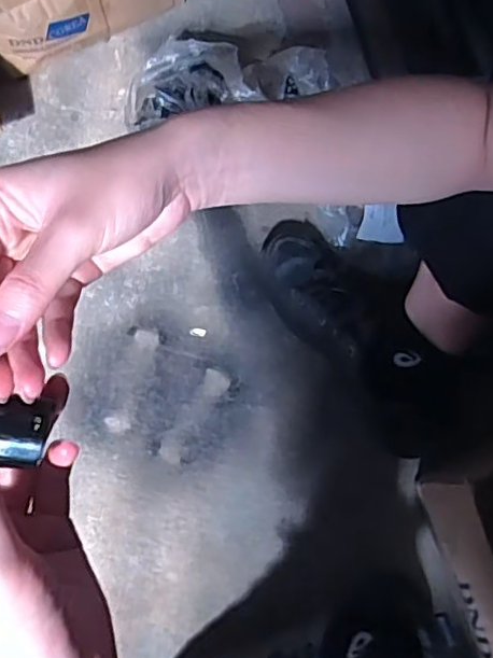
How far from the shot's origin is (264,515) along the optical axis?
2.270ft

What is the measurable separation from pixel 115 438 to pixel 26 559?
0.44 metres

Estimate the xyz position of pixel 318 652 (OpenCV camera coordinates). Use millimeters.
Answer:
(58, 252, 568)

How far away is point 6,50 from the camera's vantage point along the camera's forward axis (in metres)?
0.76

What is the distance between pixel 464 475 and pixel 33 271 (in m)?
0.47

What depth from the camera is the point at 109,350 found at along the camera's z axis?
0.73 m

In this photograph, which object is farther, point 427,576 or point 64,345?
point 427,576

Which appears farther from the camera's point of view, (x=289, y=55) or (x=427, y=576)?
(x=289, y=55)

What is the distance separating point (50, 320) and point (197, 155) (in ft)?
0.34

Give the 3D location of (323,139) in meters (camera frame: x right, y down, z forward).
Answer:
(0.043, -0.107, 0.338)

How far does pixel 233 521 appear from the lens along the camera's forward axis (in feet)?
2.25

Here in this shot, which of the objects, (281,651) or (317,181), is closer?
(317,181)

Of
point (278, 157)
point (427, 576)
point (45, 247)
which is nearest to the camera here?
point (45, 247)

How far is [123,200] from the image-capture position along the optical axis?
273 mm

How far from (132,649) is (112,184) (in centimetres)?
53.4

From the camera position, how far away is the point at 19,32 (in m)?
0.72

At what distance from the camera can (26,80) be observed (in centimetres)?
80.7

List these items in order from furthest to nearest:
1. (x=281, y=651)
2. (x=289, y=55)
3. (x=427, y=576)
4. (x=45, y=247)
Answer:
(x=289, y=55)
(x=427, y=576)
(x=281, y=651)
(x=45, y=247)

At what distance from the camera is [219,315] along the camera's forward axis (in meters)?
0.74

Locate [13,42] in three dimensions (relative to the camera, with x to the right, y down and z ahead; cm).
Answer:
(-29.5, -36.1, 73.9)

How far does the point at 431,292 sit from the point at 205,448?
0.30 meters

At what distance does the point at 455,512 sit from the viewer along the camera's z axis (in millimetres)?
609

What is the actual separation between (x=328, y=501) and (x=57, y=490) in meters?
0.43
